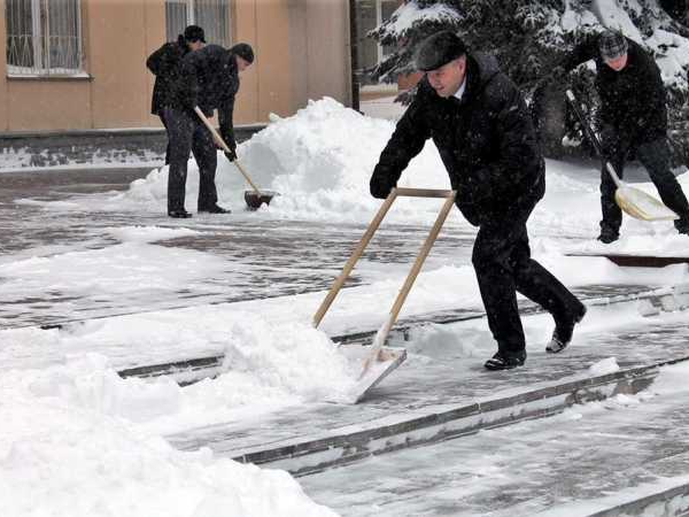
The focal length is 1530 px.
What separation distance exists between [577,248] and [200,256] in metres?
2.59

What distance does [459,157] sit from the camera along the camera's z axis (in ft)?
22.3

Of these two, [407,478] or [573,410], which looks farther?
[573,410]

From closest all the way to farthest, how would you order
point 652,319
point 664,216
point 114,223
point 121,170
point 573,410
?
point 573,410 < point 652,319 < point 664,216 < point 114,223 < point 121,170

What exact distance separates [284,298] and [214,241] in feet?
10.8

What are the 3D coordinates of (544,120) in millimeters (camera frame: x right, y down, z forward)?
(2446, -1689, 18658)

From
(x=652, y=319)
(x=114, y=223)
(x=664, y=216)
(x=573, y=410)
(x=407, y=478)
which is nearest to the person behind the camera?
(x=407, y=478)

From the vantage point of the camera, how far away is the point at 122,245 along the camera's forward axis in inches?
436

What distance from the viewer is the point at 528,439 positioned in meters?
5.89

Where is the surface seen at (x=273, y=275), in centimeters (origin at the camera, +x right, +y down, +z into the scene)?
(-44, 10, 962)

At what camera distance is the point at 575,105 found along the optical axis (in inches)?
431

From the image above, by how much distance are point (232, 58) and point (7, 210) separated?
293 cm

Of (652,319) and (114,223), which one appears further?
(114,223)

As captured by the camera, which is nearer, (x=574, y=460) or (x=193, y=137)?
(x=574, y=460)

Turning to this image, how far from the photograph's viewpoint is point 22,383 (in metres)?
5.94

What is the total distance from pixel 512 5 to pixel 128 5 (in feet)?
28.2

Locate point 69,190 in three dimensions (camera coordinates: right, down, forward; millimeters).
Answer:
(-3208, -797, 17826)

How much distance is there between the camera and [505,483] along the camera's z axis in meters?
5.15

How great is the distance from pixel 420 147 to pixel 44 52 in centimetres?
1786

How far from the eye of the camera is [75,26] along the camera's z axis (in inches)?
948

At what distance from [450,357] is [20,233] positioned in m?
5.96

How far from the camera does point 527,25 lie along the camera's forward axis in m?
17.5

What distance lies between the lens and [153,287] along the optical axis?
9.00 metres
